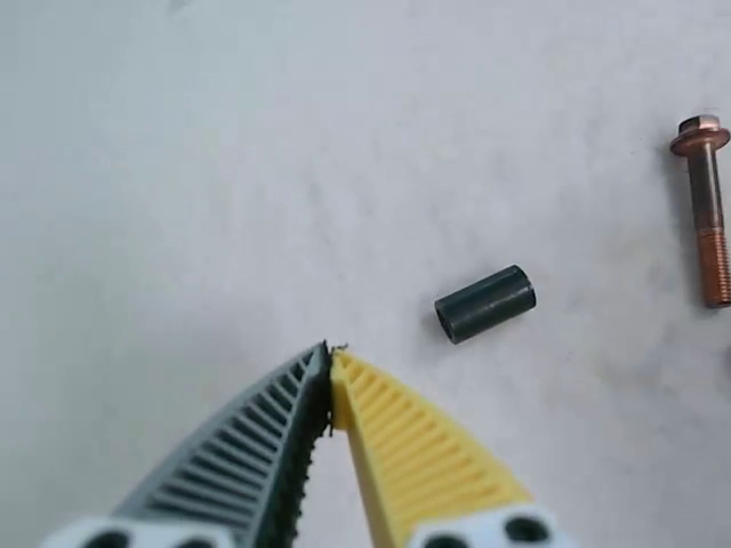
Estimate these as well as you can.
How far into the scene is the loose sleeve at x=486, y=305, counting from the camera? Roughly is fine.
~19 cm
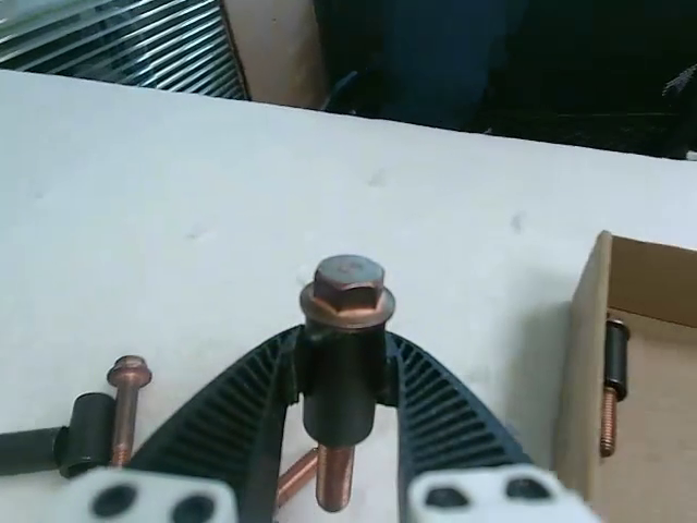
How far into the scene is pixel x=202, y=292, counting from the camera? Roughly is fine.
~31 cm
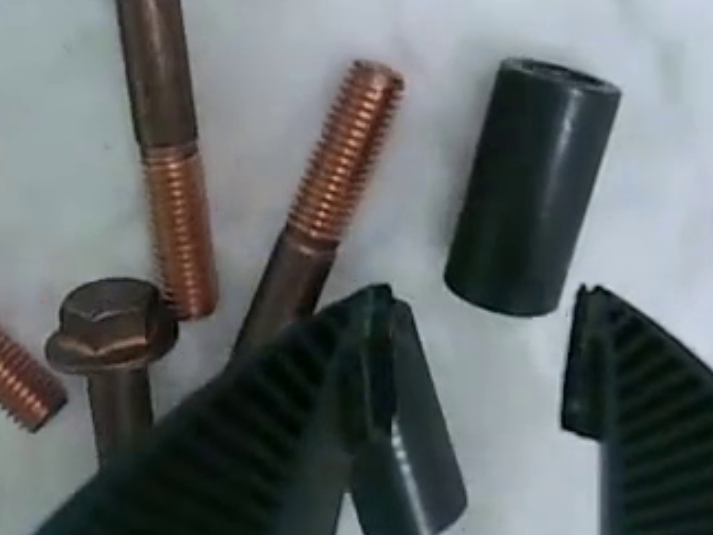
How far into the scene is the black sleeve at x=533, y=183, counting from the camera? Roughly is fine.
~14 cm
